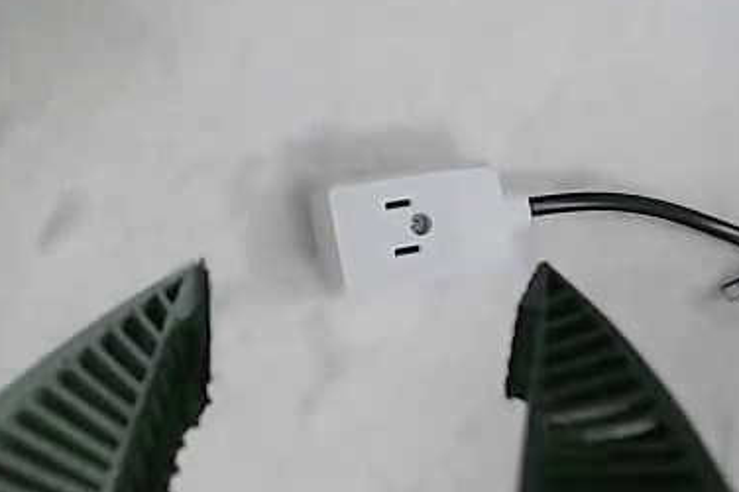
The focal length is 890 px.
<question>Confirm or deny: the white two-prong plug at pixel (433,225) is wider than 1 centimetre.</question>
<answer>yes</answer>
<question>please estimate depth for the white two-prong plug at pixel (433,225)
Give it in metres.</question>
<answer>Somewhere near 0.242 metres.</answer>
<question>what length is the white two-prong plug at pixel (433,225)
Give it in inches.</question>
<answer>I'd guess 2.5 inches.</answer>
